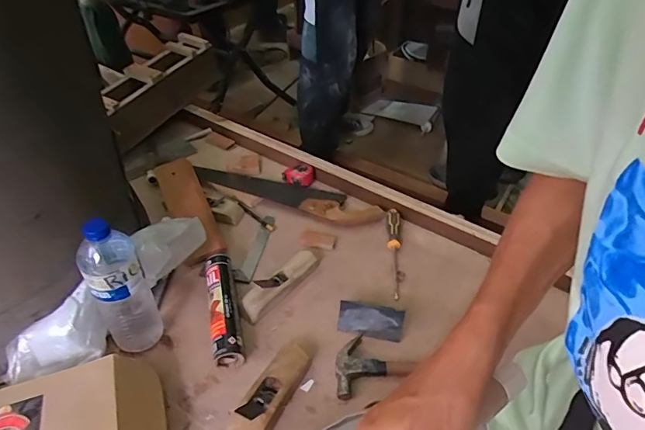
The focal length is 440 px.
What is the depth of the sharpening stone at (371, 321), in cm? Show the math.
Edges: (338, 314), (403, 326)
Real span ≈ 11.8 cm
Span in the image = √((403 - 338)² + (326 - 314)²) = 66 px
Depth = focal length · real span / span in the image = 440 · 11.8 / 66 = 78.7 cm
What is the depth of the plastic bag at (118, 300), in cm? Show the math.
Edges: (8, 379), (200, 222)
Real span ≈ 40.6 cm
Span in the image = √((200 - 8)² + (379 - 222)²) = 248 px
Depth = focal length · real span / span in the image = 440 · 40.6 / 248 = 72.0 cm
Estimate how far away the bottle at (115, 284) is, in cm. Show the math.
Edges: (91, 218), (144, 351)
Real span ≈ 21.8 cm
Span in the image = √((144 - 91)² + (351 - 218)²) = 143 px
Depth = focal length · real span / span in the image = 440 · 21.8 / 143 = 67.1 cm
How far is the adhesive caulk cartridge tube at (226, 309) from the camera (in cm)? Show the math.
Edges: (215, 253), (230, 366)
Real span ≈ 20.4 cm
Span in the image = √((230 - 215)² + (366 - 253)²) = 114 px
Depth = focal length · real span / span in the image = 440 · 20.4 / 114 = 78.7 cm
